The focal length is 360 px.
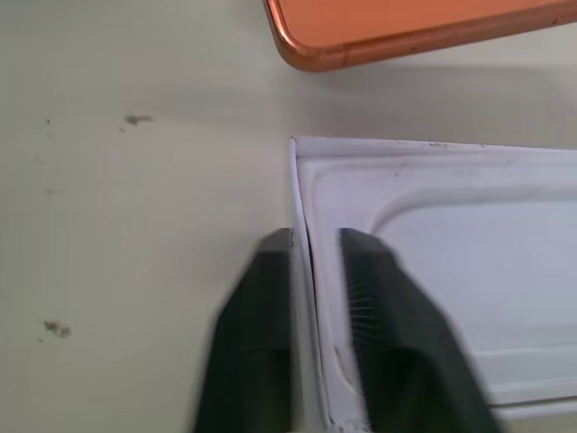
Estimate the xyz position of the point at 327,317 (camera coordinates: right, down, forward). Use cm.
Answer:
(1.2, 2.8, 9.9)

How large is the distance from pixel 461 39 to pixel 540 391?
0.365ft

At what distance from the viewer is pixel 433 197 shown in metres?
0.129

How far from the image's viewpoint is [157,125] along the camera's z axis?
14.7 cm

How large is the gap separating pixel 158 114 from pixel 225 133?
3.0cm

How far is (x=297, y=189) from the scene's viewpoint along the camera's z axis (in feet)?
0.391

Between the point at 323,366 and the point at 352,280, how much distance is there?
0.030 meters

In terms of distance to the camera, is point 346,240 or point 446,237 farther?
point 446,237

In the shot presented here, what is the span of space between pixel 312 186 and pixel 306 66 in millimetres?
38

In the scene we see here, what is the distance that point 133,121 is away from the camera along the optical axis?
14.7 centimetres

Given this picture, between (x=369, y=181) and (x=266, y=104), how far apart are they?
0.064m

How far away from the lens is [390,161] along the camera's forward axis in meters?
0.128

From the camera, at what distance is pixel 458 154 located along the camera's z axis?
132mm

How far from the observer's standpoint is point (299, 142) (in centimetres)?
12.4

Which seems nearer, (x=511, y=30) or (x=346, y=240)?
(x=346, y=240)

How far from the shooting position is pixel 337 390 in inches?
3.58

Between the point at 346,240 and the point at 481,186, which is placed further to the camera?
the point at 481,186

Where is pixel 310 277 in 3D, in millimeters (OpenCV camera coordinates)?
(8, 18, 104)

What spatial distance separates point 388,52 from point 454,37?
0.024 m

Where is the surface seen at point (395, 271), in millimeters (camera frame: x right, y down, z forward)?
(24, 12, 77)

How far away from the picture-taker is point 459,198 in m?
0.130
